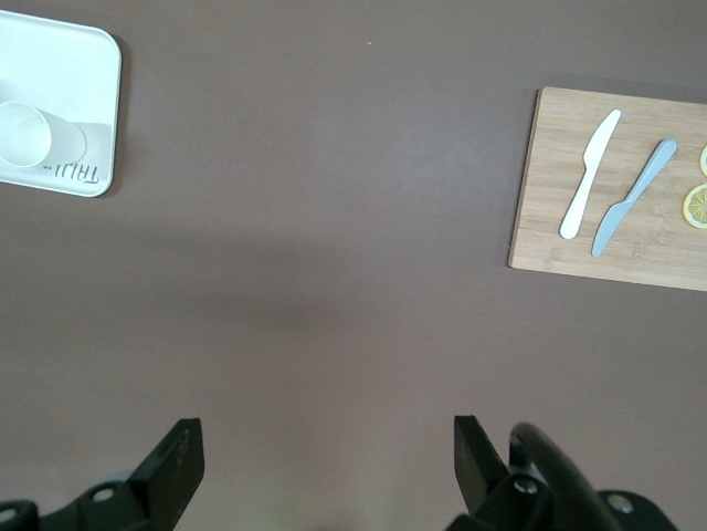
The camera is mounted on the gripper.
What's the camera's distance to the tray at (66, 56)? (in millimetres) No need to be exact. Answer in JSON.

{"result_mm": 566}

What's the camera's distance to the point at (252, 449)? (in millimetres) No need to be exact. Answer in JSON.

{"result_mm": 656}

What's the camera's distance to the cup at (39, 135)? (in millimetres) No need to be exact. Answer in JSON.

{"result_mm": 564}

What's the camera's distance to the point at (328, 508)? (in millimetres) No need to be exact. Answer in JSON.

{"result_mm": 671}

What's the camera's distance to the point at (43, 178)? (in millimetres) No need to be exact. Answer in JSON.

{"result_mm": 595}

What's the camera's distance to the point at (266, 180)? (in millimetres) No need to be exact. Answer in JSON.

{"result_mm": 589}

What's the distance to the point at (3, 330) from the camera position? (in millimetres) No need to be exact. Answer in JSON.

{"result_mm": 636}

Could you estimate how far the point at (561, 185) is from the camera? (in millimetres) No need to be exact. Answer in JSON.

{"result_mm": 567}

